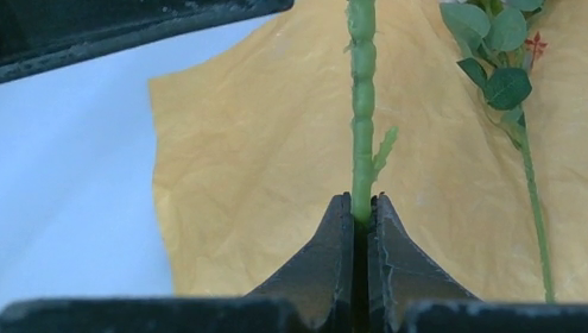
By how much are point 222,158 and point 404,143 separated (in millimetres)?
152

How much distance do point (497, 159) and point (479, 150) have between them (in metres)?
0.015

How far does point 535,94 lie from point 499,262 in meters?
0.139

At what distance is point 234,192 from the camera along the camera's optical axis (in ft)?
1.369

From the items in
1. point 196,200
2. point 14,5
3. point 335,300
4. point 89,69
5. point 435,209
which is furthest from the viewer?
point 89,69

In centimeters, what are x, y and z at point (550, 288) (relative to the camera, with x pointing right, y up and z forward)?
(16.4, -7.8, 31.1)

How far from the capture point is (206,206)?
1.372ft

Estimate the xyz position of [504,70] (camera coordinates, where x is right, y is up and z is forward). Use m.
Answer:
(0.158, 0.072, 0.366)

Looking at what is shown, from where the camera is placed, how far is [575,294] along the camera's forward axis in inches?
11.98

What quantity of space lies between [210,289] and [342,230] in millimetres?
296

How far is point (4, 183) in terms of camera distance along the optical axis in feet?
1.705

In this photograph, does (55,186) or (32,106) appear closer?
(55,186)

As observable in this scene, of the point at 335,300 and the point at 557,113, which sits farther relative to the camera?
the point at 557,113

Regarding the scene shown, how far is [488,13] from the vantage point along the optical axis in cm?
39.0

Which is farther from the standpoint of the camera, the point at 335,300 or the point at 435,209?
the point at 435,209

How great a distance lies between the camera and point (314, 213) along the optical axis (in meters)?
0.388

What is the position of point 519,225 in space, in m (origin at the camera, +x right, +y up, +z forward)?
(0.155, -0.041, 0.337)

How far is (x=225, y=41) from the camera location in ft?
1.689

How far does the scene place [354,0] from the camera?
0.117m

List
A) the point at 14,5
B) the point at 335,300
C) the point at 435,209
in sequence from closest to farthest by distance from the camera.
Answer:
1. the point at 335,300
2. the point at 14,5
3. the point at 435,209

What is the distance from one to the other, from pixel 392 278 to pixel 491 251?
281 mm

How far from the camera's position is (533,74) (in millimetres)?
386

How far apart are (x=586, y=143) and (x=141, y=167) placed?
36.7cm
